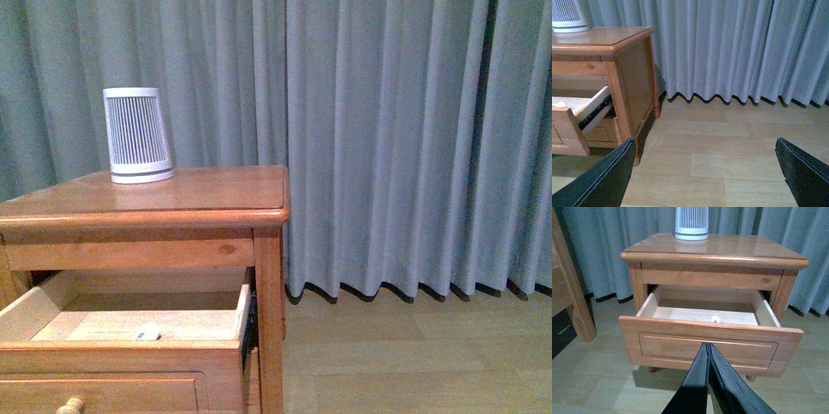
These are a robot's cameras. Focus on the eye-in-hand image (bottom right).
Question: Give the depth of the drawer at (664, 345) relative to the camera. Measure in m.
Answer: 0.382 meters

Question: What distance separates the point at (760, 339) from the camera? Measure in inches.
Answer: 13.9 inches

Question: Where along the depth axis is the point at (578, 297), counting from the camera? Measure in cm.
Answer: 75.8 centimeters

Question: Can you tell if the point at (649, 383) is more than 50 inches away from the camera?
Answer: No

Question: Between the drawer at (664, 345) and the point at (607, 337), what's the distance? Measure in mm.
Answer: 636 millimeters

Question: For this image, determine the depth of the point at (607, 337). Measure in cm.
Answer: 89.2 centimeters

